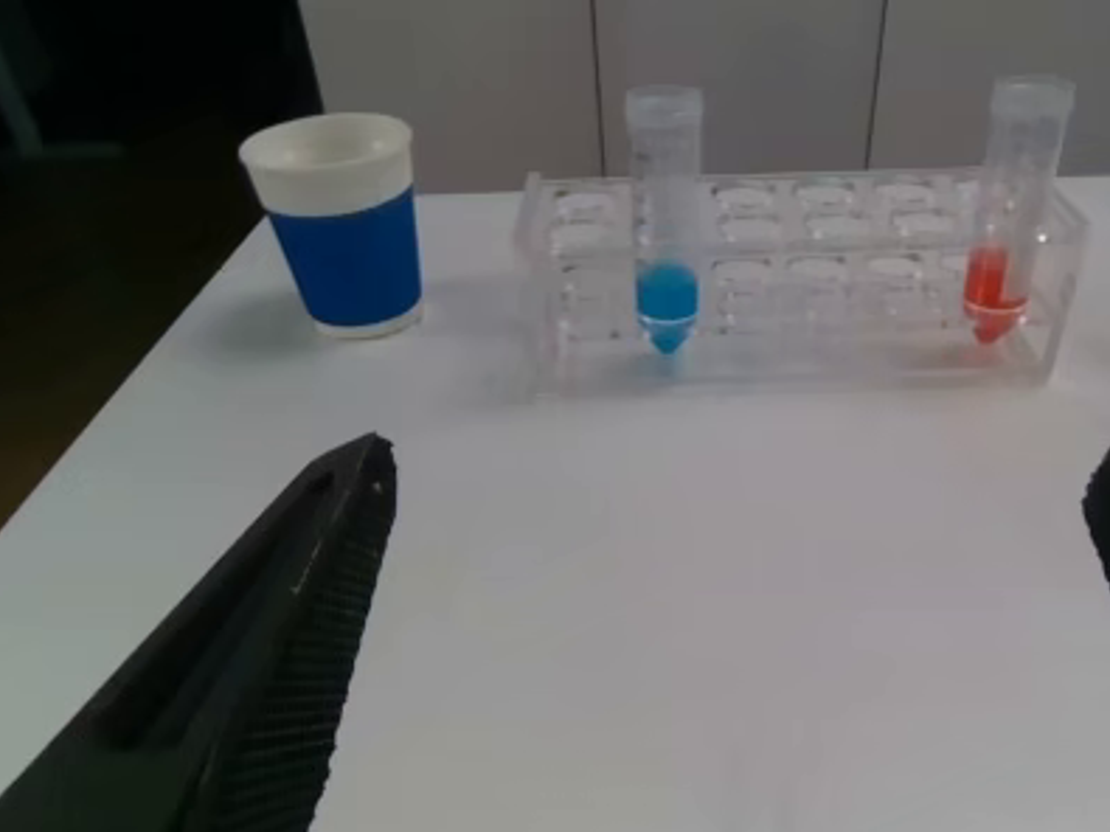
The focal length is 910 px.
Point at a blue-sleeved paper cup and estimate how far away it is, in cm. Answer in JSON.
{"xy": [330, 172], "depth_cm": 39.8}
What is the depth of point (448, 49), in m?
1.155
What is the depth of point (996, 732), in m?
0.271
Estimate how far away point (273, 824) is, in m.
0.080
